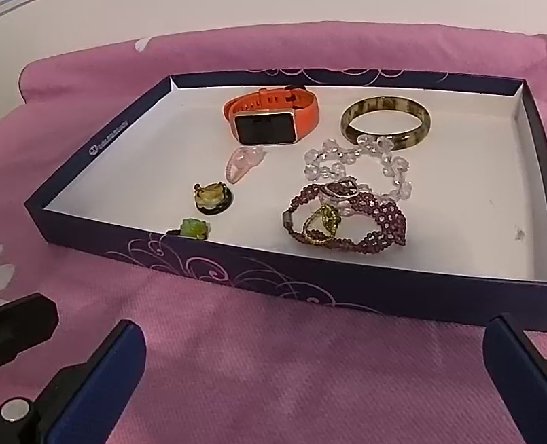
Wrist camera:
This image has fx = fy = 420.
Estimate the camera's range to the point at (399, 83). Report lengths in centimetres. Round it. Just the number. 28
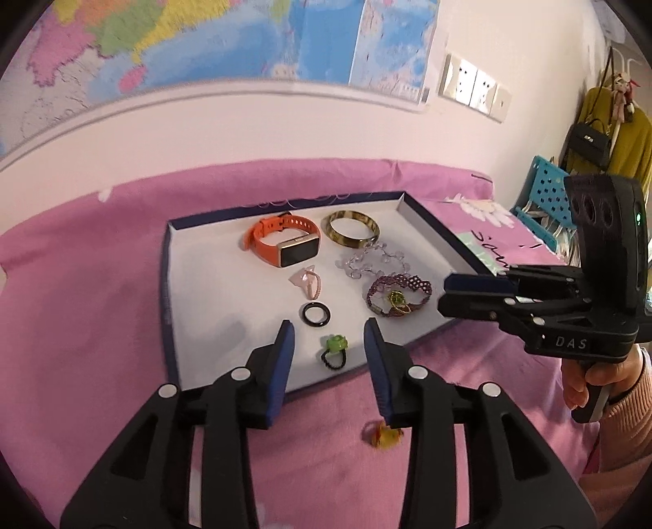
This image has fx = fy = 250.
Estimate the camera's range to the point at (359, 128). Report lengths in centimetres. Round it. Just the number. 33
